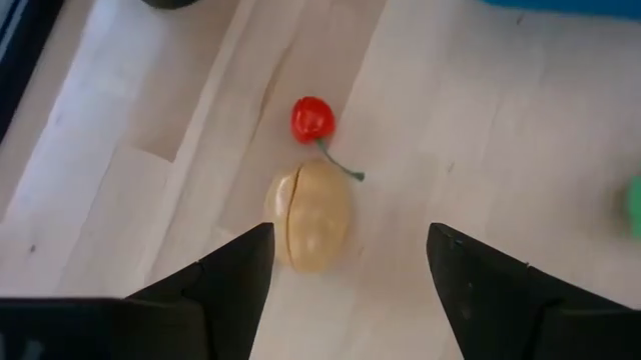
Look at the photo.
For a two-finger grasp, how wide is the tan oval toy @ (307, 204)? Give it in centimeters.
Roughly 4.1 centimeters.
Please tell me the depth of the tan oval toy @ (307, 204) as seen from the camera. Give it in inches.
It's 5.8 inches away.
